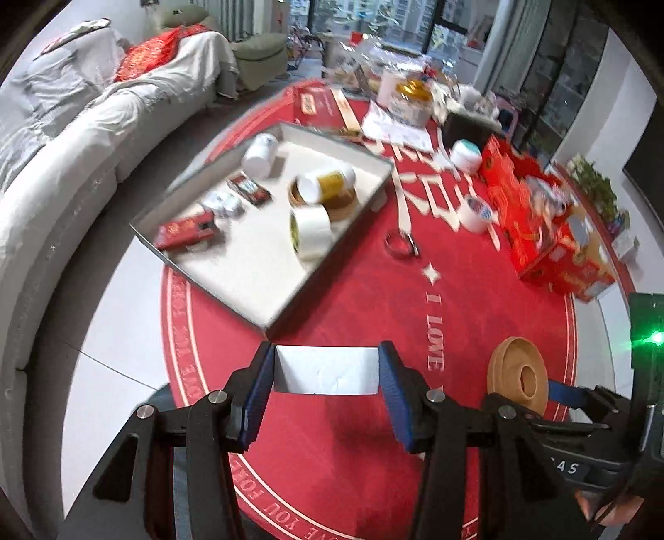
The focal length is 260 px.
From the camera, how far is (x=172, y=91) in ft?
2.382

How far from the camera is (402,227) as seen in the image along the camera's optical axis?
307 millimetres

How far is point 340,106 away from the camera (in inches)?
17.86

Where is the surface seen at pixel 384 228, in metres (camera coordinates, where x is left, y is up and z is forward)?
(-0.071, 0.067, 0.301)

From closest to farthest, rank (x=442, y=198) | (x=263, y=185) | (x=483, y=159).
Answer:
(x=263, y=185) < (x=442, y=198) < (x=483, y=159)

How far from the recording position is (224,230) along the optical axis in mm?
266

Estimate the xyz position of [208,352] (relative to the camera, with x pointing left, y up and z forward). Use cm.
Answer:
(10.4, -6.0, 20.3)

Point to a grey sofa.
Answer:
[62,165]

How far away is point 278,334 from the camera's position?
221 millimetres

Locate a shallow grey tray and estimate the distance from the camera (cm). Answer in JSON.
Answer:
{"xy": [233, 273], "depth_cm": 24.1}

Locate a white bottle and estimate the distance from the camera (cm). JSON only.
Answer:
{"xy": [261, 154], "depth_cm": 28.9}

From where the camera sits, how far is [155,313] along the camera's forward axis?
0.640m

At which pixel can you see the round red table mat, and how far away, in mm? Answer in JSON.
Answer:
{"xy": [365, 299], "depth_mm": 248}

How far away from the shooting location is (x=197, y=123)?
121.1cm

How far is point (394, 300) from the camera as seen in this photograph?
0.251 metres

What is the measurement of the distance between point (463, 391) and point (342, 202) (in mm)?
250

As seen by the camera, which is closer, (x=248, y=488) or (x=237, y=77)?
(x=248, y=488)

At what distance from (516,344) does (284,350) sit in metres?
0.198

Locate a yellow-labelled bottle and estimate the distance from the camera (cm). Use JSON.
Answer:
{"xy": [329, 182], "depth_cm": 25.6}

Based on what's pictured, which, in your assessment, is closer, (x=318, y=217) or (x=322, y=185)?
(x=318, y=217)

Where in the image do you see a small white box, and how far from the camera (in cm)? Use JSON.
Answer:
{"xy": [327, 374], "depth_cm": 11.1}

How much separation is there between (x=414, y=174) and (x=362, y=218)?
16.3 centimetres

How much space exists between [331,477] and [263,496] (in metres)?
0.058
